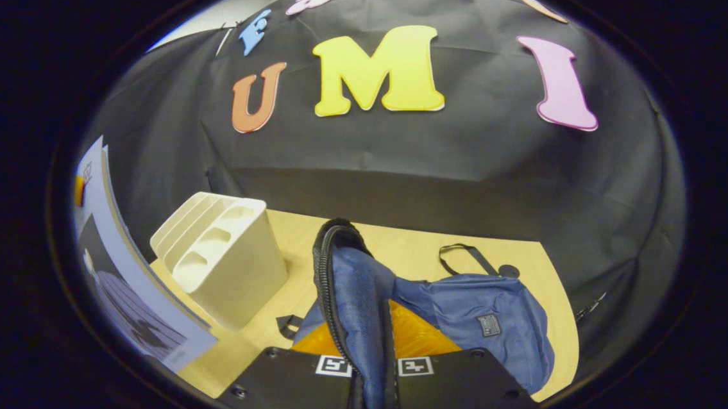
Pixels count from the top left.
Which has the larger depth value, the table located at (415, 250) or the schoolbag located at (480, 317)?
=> The table lies farther out.
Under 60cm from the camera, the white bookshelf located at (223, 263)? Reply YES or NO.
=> YES
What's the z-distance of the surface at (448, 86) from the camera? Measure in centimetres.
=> 36.6cm, roughly.
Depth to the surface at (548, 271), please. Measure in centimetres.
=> Its depth is about 32.7cm.
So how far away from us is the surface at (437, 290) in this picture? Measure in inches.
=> Maybe 10.7in.
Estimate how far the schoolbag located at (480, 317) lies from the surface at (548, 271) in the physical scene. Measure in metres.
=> Best guess: 0.318m.
